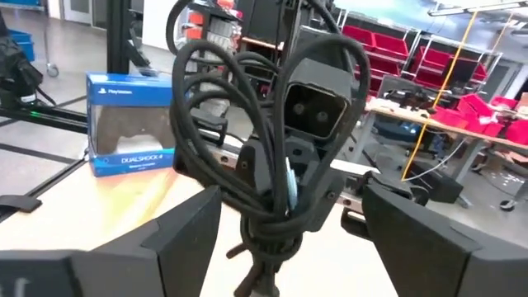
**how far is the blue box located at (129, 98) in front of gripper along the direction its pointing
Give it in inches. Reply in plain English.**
I'd say 14.5 inches.

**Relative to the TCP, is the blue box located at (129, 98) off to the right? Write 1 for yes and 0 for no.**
0

